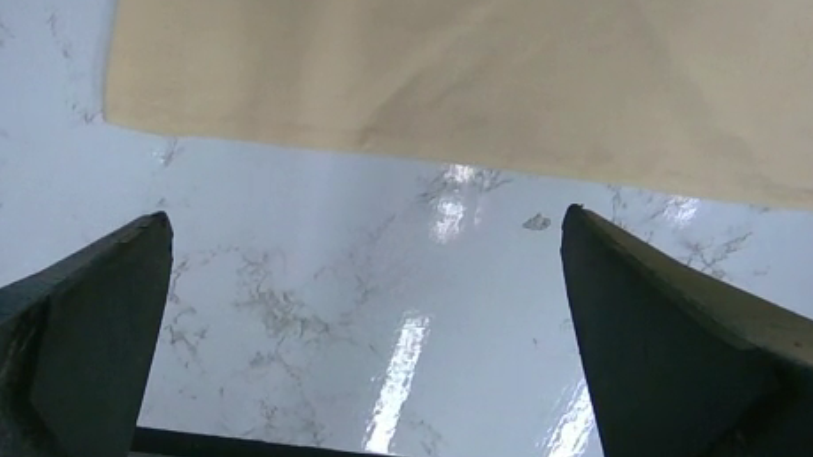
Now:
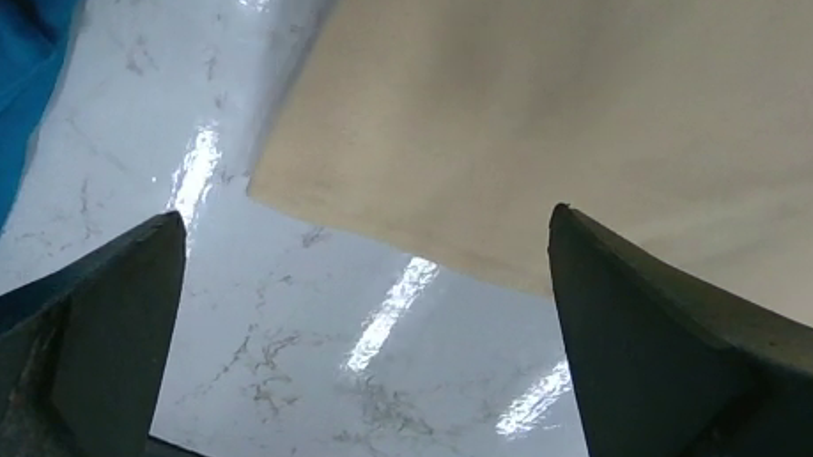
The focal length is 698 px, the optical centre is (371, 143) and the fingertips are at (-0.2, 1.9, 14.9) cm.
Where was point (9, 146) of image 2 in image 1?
out of view
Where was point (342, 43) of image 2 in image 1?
out of view
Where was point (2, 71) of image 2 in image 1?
out of view
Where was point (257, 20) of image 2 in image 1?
out of view
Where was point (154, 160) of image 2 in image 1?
[29, 119]
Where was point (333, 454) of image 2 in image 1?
[256, 383]
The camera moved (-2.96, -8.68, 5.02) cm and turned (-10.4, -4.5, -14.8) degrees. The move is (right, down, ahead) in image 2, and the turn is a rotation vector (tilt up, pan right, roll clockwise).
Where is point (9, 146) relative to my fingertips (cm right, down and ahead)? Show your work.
Match in image 1: out of view, so can't triangulate
Depth ~ 19.2 cm
Right of the camera = (x - centre x) * depth / focal length = (9 - 371) * 19.2 / 698 = -10.0 cm
Down from the camera = (y - centre y) * depth / focal length = (146 - 143) * 19.2 / 698 = 0.1 cm
From the fingertips = (right, down, depth) - fingertips = (-10.0, 0.1, 19.2) - (-0.2, 1.9, 14.9) = (-9.8, -1.8, 4.3) cm
Would closing now pinch that exact spot? no
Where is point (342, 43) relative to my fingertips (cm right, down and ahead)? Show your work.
Match in image 1: out of view, so can't triangulate
Depth ~ 16.8 cm
Right of the camera = (x - centre x) * depth / focal length = (342 - 371) * 16.8 / 698 = -0.7 cm
Down from the camera = (y - centre y) * depth / focal length = (43 - 143) * 16.8 / 698 = -2.4 cm
From the fingertips = (right, down, depth) - fingertips = (-0.7, -2.4, 16.8) - (-0.2, 1.9, 14.9) = (-0.5, -4.3, 1.9) cm
Would closing now pinch that exact spot? no
